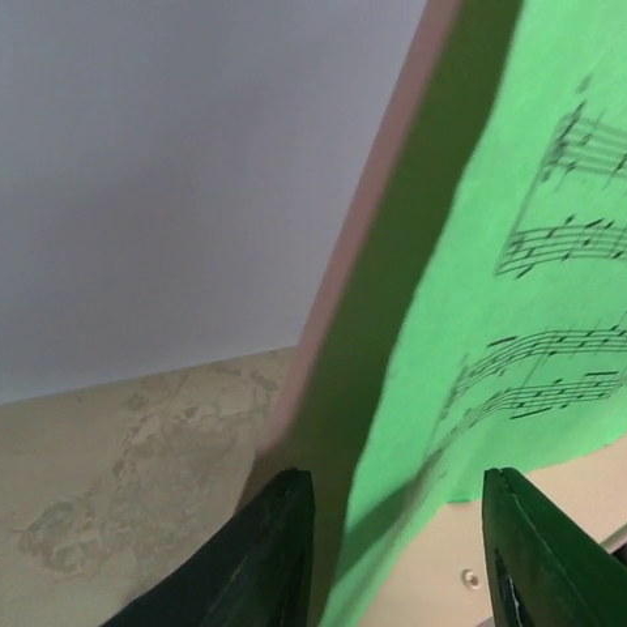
<question>Across and up/down, how far is the green page at x=619, y=251 from where the TCP is pointing? Answer in cm.</question>
<answer>4.8 cm to the right, then 3.7 cm up</answer>
<question>Along the gripper's pointing direction, how far is the fingertip plane from the green page at x=619, y=251? Answer in cm.</question>
<answer>3.3 cm</answer>
